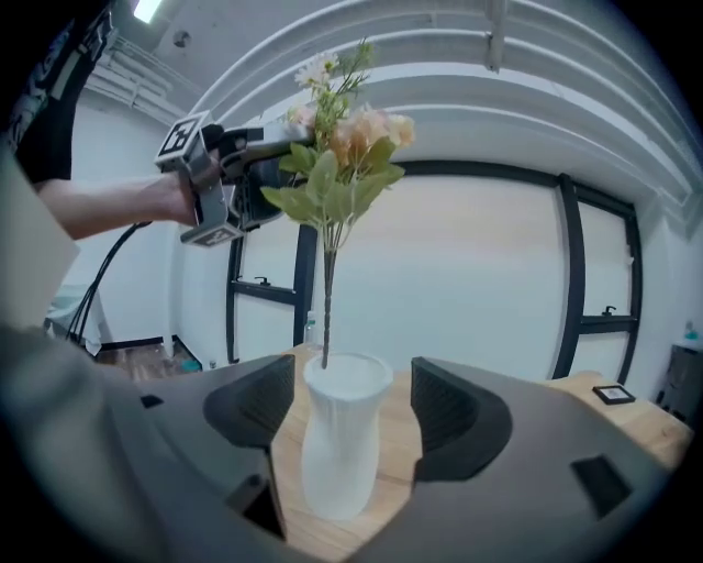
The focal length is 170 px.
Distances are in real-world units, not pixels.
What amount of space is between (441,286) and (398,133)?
861 millimetres

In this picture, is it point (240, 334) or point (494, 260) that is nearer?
point (494, 260)

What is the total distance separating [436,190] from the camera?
863 millimetres

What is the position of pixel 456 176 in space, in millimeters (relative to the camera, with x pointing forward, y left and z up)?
(816, -629, 619)

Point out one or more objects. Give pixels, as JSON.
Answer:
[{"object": "vase", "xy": [337, 451]}]

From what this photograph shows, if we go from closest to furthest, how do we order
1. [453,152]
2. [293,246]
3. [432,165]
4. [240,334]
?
[453,152]
[432,165]
[293,246]
[240,334]

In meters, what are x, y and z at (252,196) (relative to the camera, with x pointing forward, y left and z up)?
(0.178, 0.126, 0.104)

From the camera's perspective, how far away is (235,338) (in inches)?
56.20

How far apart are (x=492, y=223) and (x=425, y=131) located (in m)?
0.611

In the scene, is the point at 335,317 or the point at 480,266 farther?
the point at 335,317

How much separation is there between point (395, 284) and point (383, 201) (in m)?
0.520

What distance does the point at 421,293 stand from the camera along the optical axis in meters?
0.892

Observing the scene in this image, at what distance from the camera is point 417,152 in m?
0.772

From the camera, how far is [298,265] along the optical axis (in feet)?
3.555

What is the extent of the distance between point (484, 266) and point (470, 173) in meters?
0.561

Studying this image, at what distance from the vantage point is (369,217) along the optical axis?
1.011 m

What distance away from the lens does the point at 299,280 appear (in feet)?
3.520

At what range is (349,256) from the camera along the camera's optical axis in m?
1.053
